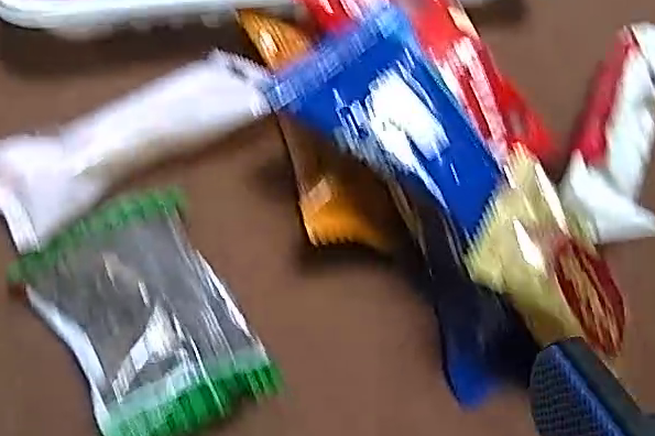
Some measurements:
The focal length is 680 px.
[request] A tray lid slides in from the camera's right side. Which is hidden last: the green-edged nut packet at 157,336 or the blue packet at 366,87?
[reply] the green-edged nut packet
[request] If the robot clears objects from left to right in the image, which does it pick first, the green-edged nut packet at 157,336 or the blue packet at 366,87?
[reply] the green-edged nut packet
